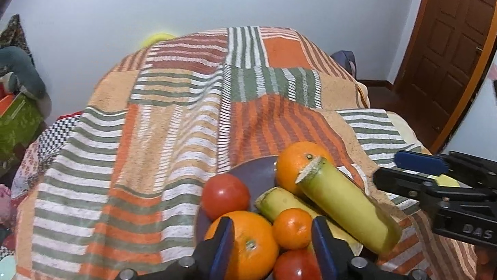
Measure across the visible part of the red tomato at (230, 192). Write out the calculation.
Physical size ~ 4.8 cm
Edge pixels: (201, 202), (247, 187)
Size in the image = sqrt((247 - 201)**2 + (202 - 187)**2) = 48 px
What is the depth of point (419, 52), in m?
1.404
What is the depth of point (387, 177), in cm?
14.7
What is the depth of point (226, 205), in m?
0.188
